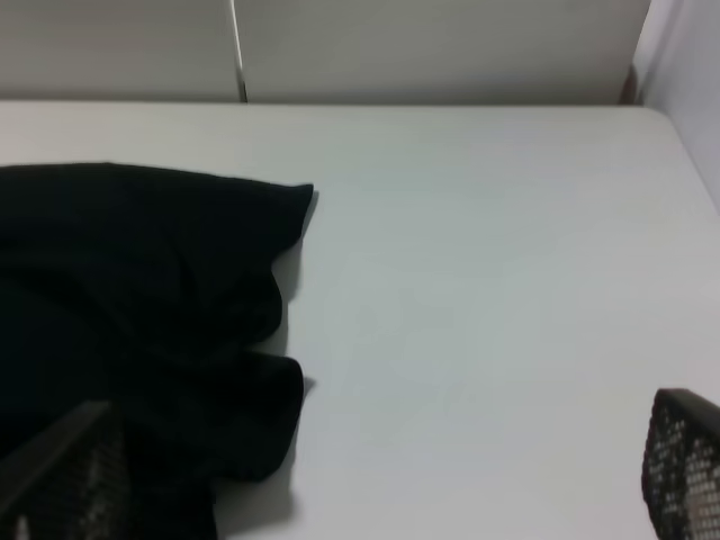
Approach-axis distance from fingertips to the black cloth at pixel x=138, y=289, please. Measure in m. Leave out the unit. 0.350
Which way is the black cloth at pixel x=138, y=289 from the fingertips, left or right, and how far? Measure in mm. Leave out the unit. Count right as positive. -150
